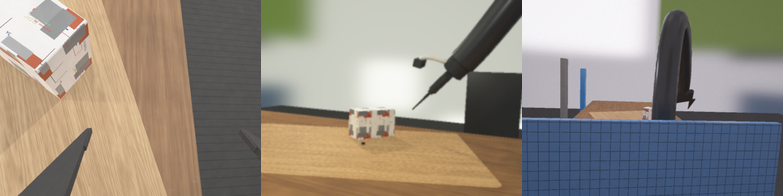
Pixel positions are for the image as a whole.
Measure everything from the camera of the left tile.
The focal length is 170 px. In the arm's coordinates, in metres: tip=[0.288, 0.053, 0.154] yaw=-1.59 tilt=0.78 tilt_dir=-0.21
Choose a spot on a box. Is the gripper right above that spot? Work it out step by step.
Box: pixel (45, 42)
Spot straight below the gripper: (138, 136)
Error right in the image ≈ -0.085 m
Error up in the image ≈ 0.061 m
Image right, in the arm's axes = (cos(yaw), sin(yaw)) = (cos(-1.59), sin(-1.59)) = (-0.019, -1.000)
Image up, in the arm's axes = (-sin(yaw), cos(yaw)) = (1.000, -0.019)
Move = error right × image right + error up × image up = -0.085 × (-0.019, -1.000) + 0.061 × (1.000, -0.019) = (0.063, 0.084) m
New position = tip + move = (0.288, 0.053) + (0.063, 0.084) = (0.351, 0.137) m
Length of the move = √(0.063² + 0.084²) = 0.105 m
Lined up (within 0.02 m)? 0.105 ≥ 0.02, so no
